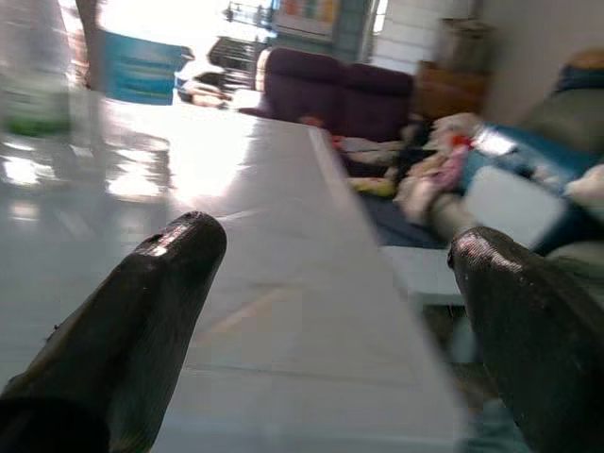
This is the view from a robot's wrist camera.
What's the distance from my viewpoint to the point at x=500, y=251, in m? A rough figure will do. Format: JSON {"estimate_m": 0.08}
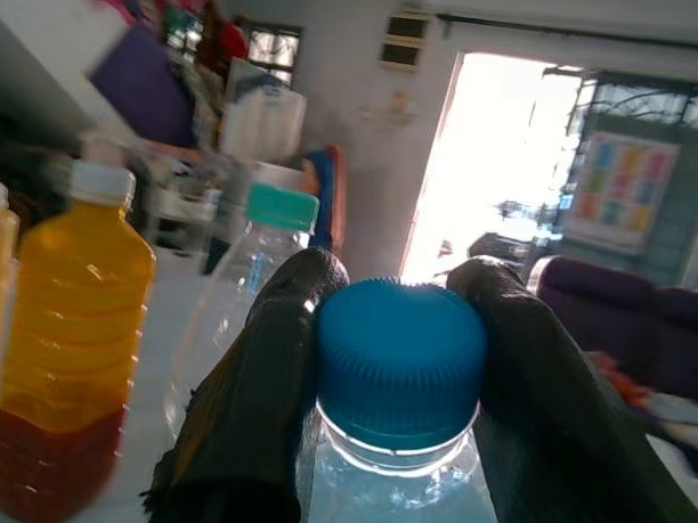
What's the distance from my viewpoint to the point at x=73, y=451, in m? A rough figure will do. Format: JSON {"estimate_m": 0.24}
